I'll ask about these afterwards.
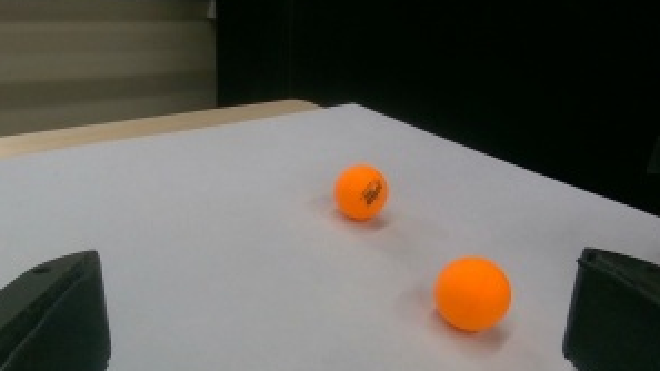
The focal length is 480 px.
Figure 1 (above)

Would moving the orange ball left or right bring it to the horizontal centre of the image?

left

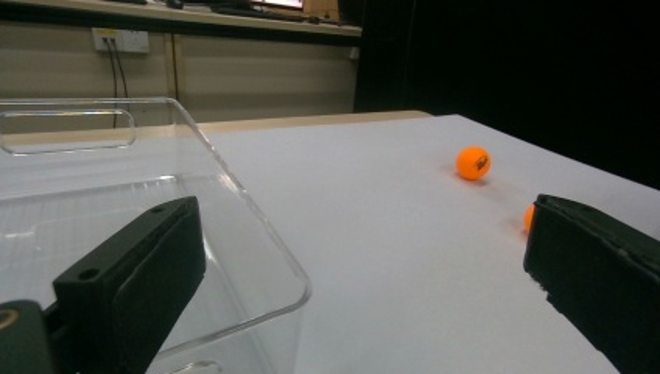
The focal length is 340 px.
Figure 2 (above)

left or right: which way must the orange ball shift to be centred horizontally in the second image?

left

